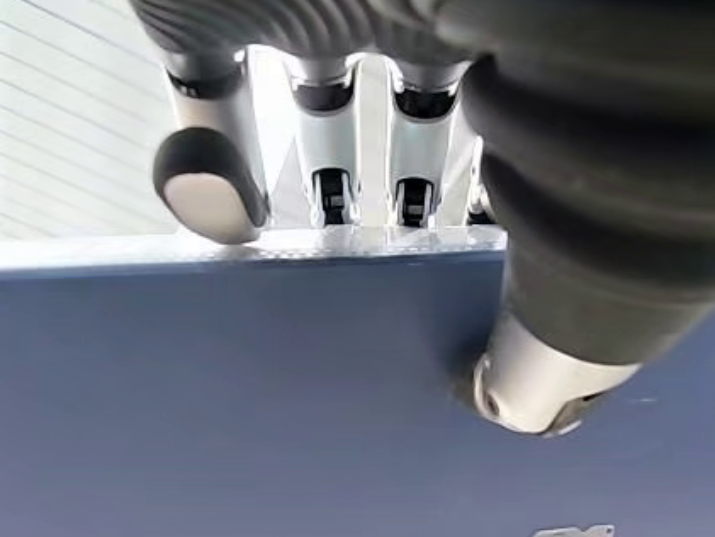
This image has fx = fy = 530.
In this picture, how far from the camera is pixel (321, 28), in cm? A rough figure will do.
It's roughly 9 centimetres from the lens.
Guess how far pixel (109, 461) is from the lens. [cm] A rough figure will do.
Around 13 centimetres.
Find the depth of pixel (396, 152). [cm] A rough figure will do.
About 16 centimetres from the camera.
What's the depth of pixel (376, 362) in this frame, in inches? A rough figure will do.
Around 5 inches.
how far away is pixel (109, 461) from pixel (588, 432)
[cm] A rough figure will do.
Somewhere around 13 centimetres.
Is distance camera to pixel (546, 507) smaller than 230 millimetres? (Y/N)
Y
